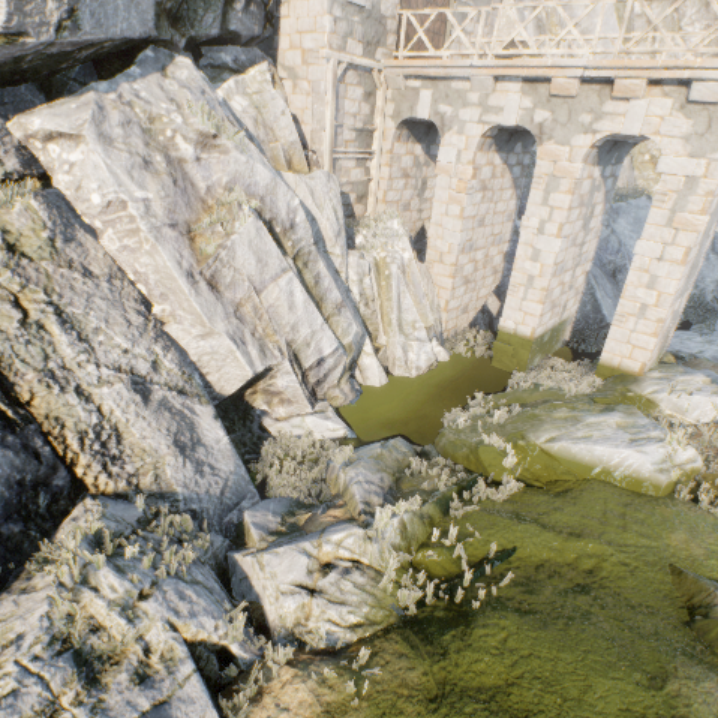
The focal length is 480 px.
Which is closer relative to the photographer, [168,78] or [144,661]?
[144,661]

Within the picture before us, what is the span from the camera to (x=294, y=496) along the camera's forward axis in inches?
374

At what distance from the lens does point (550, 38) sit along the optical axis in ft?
50.0

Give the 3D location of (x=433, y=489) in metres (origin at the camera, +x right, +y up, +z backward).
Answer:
(1.44, -2.50, -9.09)

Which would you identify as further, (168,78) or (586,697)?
(168,78)

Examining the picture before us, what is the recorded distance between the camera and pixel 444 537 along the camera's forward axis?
7.86 meters

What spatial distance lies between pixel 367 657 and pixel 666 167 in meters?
11.7

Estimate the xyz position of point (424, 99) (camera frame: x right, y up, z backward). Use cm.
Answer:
(195, 762, -1425)

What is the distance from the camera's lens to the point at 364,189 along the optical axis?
52.9ft

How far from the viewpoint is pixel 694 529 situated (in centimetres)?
775

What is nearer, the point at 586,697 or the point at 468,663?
the point at 586,697

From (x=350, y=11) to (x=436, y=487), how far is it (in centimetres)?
1276

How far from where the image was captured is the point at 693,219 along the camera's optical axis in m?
10.8

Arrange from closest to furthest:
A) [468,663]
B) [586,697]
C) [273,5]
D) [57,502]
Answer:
[586,697] → [468,663] → [57,502] → [273,5]

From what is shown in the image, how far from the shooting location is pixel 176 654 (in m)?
5.82

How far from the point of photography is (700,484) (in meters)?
8.84

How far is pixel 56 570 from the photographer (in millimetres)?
5692

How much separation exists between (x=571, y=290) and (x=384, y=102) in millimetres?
8407

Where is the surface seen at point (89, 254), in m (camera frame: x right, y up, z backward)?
(-4.95, 1.91, -8.90)

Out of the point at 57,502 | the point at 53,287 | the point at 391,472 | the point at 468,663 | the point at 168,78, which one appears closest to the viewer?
the point at 468,663

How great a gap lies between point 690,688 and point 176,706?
5.75 meters

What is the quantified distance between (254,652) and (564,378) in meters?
10.8

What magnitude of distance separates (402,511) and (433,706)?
2.80 m
